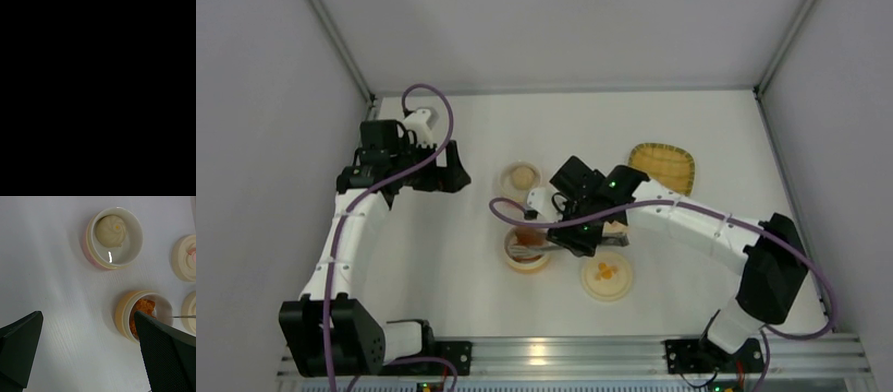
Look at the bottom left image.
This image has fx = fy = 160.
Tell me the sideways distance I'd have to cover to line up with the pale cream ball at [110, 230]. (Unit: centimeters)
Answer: 4.3 centimeters to the right
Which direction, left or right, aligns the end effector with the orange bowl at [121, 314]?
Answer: right
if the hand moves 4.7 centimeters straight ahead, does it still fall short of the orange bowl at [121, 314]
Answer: yes
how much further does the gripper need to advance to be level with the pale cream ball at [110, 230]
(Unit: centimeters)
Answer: approx. 19.8 centimeters
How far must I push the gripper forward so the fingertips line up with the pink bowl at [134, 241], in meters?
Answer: approx. 0.211 meters
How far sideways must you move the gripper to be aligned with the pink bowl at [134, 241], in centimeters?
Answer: 9.7 centimeters to the right
